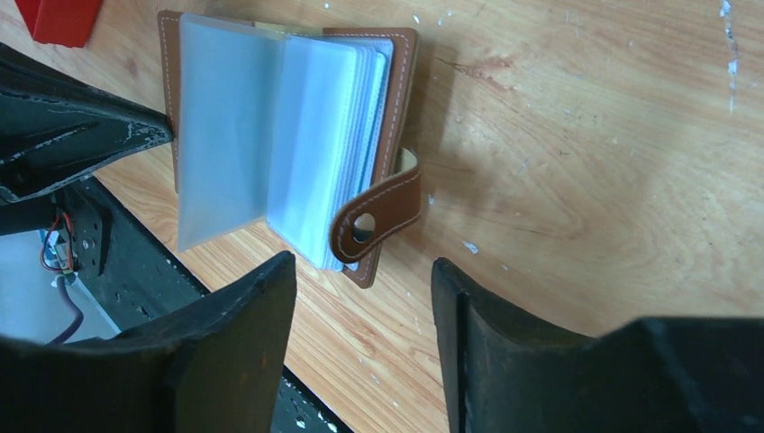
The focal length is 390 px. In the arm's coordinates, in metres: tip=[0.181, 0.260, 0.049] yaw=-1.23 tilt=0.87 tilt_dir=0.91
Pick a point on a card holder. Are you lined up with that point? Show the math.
Card holder: at (351, 254)
Spot straight below the gripper: (362, 261)
Error right in the image: about 0.002 m
Error up in the image: about 0.005 m
Image right, in the arm's axes = (cos(yaw), sin(yaw)) = (cos(-1.23), sin(-1.23)) = (0.334, -0.942)
Image up, in the arm's axes = (-sin(yaw), cos(yaw)) = (0.942, 0.334)
Move = error right * image right + error up * image up = 0.002 * (0.334, -0.942) + 0.005 * (0.942, 0.334) = (0.005, 0.000) m
Target = tip + move = (0.181, 0.260) + (0.005, 0.000) = (0.186, 0.260) m
Distance to move = sqrt(0.005^2 + 0.000^2) = 0.005 m
Lined up (within 0.02 m)? 0.005 < 0.02, so yes
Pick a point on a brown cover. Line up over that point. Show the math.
Brown cover: at (388, 200)
Spot straight below the gripper: (362, 261)
Error right in the image: about 0.011 m
Error up in the image: about 0.024 m
Image right, in the arm's axes = (cos(yaw), sin(yaw)) = (cos(-1.23), sin(-1.23)) = (0.334, -0.942)
Image up, in the arm's axes = (-sin(yaw), cos(yaw)) = (0.942, 0.334)
Move = error right * image right + error up * image up = 0.011 * (0.334, -0.942) + 0.024 * (0.942, 0.334) = (0.026, -0.002) m
Target = tip + move = (0.181, 0.260) + (0.026, -0.002) = (0.207, 0.258) m
Distance to move = sqrt(0.026^2 + (-0.002)^2) = 0.026 m
Lined up to begin with (within 0.02 m)? 0.026 >= 0.02, so no
